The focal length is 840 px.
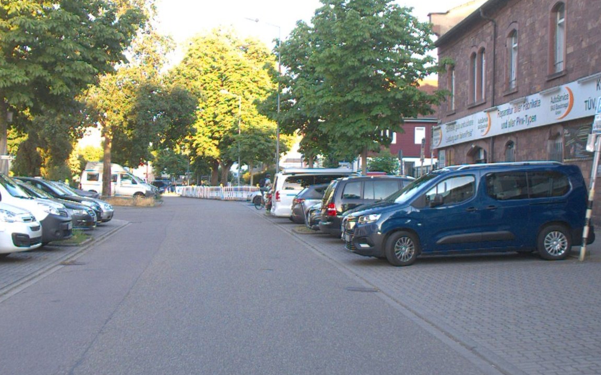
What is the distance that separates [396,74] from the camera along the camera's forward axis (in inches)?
1014

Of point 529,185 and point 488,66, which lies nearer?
point 529,185

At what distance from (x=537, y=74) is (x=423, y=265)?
1351cm

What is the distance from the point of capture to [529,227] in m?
16.2

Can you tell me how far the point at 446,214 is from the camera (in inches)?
631

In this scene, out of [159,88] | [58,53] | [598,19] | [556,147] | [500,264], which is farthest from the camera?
[159,88]

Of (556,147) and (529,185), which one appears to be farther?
(556,147)

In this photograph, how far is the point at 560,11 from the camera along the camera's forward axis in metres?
25.9

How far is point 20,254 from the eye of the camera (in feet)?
50.5

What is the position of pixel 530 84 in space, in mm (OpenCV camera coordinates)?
(7588, -3265, 28191)

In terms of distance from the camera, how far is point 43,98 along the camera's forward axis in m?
21.8

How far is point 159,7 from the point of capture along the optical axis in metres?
50.0

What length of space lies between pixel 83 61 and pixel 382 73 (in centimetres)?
895

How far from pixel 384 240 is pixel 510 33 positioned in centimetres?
1689

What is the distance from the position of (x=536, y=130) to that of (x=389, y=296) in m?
16.8

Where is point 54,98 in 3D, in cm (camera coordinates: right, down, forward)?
(-644, -223, 2182)

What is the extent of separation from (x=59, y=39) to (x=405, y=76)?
1022 cm

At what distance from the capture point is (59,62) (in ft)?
66.4

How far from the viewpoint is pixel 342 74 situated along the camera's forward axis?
25644 millimetres

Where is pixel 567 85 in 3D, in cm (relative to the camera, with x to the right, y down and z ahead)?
(781, -286, 2503)

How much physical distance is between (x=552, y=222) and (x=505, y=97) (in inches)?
590

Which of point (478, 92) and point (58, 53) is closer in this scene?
point (58, 53)

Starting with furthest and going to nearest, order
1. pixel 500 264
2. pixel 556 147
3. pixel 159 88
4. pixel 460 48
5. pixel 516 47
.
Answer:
pixel 159 88 → pixel 460 48 → pixel 516 47 → pixel 556 147 → pixel 500 264
